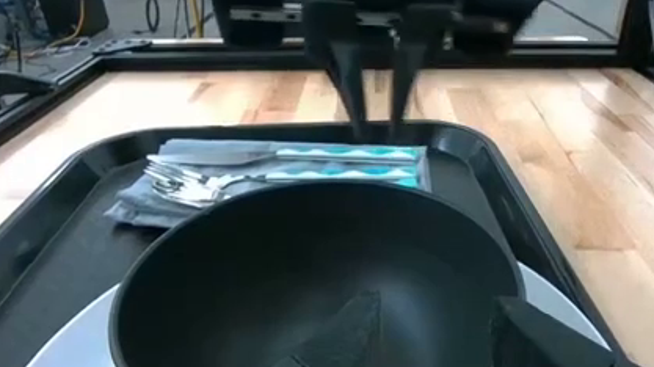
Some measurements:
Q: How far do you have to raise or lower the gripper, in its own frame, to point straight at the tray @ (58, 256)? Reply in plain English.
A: For the arm to point straight at the tray @ (58, 256), its up/down shift in the gripper's frame is 8.5 centimetres down.
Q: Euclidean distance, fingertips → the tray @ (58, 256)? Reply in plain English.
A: Distance from the claw tips to the tray @ (58, 256) is estimated at 33.9 centimetres.
